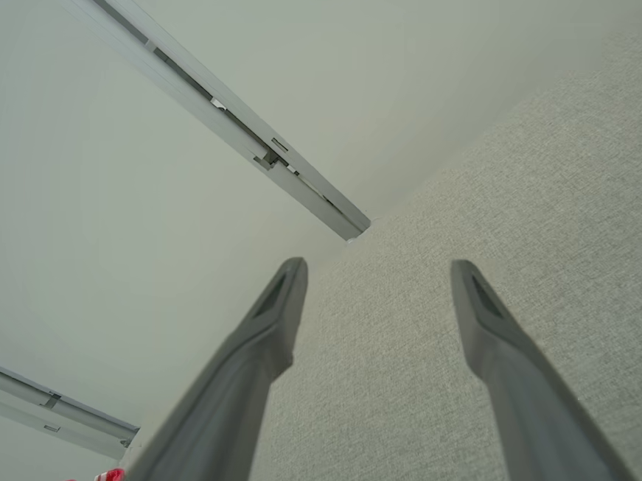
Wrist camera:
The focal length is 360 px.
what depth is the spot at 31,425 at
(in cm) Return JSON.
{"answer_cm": 104.2}

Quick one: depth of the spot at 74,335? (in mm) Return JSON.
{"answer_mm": 1024}

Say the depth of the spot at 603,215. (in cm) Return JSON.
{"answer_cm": 20.0}

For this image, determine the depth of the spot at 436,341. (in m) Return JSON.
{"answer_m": 0.239}

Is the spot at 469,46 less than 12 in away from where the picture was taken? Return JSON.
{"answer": false}

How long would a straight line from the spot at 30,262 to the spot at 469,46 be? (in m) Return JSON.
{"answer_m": 1.045}

